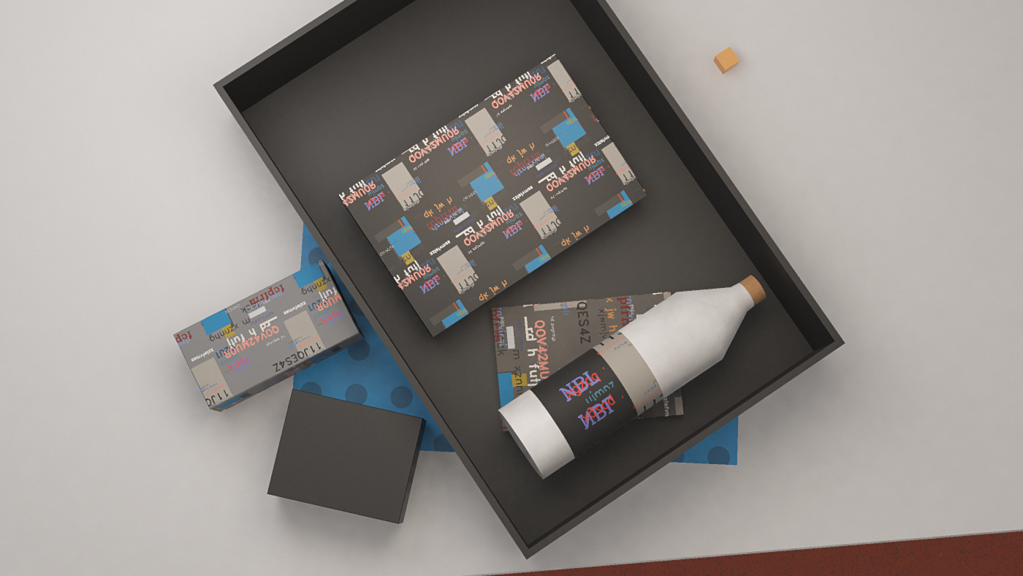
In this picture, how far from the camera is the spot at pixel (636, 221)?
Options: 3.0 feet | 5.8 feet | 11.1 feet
5.8 feet

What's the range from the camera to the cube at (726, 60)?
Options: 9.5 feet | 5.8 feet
5.8 feet

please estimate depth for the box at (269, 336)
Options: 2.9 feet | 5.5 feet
5.5 feet

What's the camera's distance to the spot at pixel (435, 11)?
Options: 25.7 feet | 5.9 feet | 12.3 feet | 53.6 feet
5.9 feet

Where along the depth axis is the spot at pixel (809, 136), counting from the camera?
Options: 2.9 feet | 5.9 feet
5.9 feet

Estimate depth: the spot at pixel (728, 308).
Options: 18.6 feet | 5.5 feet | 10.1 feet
5.5 feet

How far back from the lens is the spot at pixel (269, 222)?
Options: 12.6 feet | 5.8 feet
5.8 feet

